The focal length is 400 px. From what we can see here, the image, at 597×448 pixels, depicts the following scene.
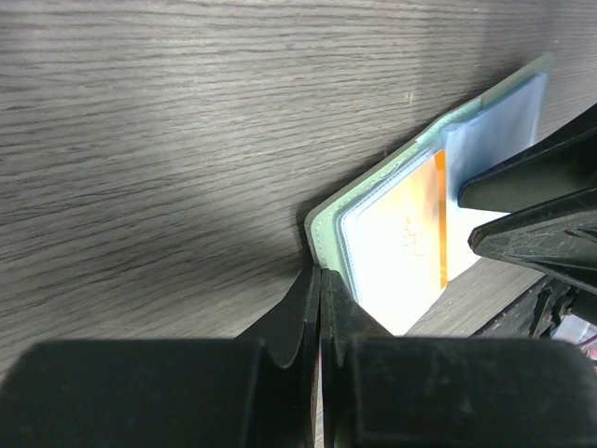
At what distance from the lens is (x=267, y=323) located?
9.2cm

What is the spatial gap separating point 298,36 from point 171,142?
0.045 m

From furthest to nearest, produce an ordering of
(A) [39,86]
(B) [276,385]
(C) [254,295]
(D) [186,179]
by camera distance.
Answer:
1. (C) [254,295]
2. (D) [186,179]
3. (A) [39,86]
4. (B) [276,385]

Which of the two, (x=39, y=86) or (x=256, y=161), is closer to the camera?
(x=39, y=86)

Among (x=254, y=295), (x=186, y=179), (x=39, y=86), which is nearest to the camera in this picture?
(x=39, y=86)

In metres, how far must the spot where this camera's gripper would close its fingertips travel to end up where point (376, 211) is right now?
0.033

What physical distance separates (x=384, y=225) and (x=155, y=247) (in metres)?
0.086

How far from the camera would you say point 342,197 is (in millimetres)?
140

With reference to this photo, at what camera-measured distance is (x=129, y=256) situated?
0.351 feet

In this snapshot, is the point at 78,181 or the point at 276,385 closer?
the point at 276,385

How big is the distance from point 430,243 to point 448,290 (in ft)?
0.258

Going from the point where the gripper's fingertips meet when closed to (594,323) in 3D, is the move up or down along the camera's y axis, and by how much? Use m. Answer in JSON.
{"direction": "down", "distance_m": 0.093}

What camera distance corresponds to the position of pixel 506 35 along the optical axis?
0.573 ft

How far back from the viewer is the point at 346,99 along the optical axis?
13.1cm

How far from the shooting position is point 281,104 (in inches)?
4.60

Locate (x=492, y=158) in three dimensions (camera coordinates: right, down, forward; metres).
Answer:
(0.097, -0.033, 0.194)

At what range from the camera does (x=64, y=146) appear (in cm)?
8.8

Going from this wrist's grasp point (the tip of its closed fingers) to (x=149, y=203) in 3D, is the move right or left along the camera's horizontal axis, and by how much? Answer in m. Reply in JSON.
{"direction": "left", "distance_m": 0.045}

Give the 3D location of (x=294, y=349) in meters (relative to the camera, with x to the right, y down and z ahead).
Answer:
(-0.001, 0.023, 0.073)

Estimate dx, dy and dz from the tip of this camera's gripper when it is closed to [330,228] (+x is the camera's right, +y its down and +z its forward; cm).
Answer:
(0.4, -1.7, -0.7)

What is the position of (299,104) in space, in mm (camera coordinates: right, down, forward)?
(1, -36, 121)

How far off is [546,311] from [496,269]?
0.567ft

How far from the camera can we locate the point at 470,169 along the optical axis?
184 mm

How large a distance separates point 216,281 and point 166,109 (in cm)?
5.5

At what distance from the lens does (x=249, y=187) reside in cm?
12.2

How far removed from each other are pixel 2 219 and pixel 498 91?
19.3cm

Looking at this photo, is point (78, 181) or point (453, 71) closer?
point (78, 181)
